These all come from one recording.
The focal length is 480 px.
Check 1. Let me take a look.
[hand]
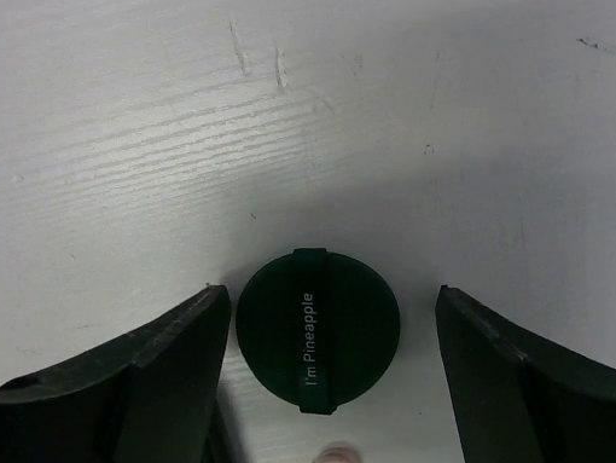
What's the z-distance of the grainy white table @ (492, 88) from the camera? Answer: approximately 136 mm
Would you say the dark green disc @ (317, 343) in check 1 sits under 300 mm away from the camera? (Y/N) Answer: Y
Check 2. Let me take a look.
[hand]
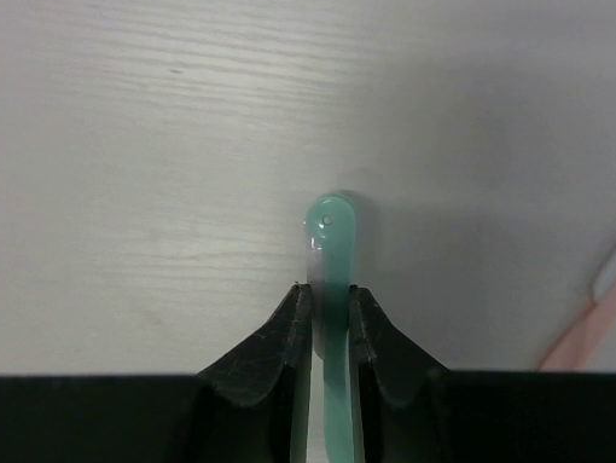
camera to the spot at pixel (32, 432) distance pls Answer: approximately 33 mm
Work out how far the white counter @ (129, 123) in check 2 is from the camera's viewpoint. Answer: approximately 154 mm
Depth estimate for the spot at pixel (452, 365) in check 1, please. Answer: approximately 126 mm
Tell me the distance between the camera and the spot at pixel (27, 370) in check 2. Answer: approximately 182 mm
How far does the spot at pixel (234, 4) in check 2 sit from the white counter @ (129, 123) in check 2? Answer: approximately 50 mm
